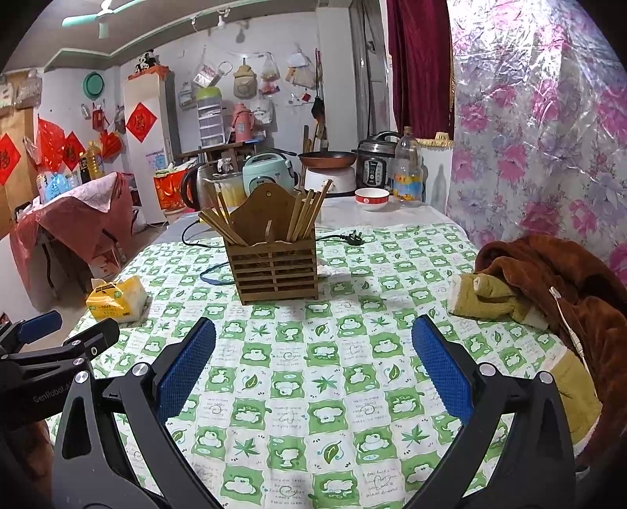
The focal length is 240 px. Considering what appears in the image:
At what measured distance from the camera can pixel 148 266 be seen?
55.0 cm

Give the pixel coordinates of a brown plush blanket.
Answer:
(549, 282)

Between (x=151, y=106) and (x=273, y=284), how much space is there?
8.213ft

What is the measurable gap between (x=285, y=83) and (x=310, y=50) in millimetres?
447

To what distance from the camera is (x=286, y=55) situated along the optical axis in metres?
1.82

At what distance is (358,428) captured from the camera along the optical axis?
0.21 m

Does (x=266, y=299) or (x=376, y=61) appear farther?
(x=376, y=61)

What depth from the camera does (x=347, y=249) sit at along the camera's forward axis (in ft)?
1.85

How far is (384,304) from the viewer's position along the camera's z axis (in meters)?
0.39

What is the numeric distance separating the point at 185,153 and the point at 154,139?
45.7 cm

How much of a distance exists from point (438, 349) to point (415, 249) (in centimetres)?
49.9

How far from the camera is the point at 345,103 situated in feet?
6.53

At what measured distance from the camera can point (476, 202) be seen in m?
0.61

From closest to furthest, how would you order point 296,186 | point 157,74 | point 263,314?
point 263,314 → point 296,186 → point 157,74

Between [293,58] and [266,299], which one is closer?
[266,299]

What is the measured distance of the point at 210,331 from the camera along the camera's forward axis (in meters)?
0.10

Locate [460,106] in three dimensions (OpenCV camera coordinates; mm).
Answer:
(440, -436, 531)

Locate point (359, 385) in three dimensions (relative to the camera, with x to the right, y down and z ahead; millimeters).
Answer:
(56, 168, 263)
